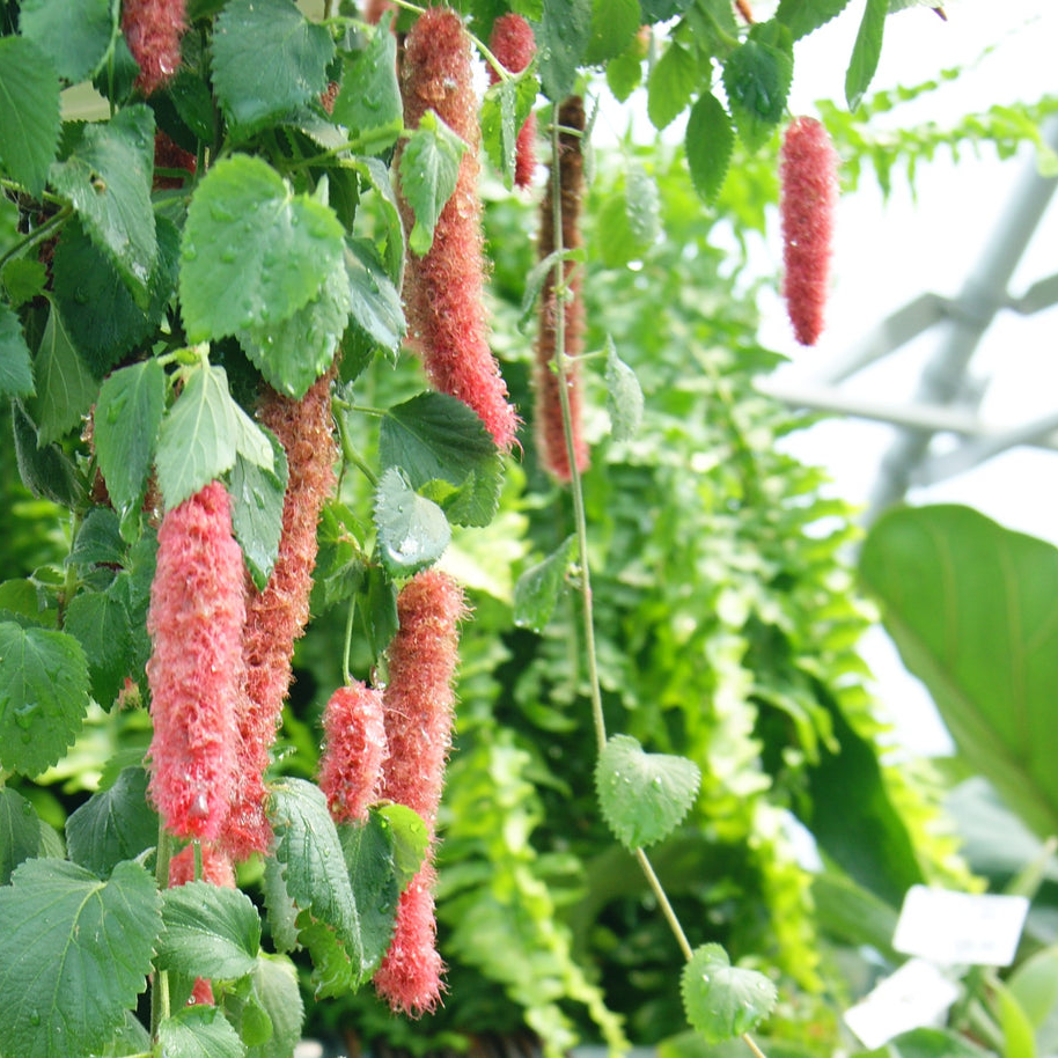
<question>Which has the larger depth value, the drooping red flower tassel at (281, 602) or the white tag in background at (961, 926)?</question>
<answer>That would be the white tag in background.</answer>
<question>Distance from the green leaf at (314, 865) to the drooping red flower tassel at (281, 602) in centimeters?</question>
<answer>Approximately 5.0 centimeters.</answer>
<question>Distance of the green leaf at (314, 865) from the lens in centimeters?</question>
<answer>Around 32.6 centimeters.</answer>
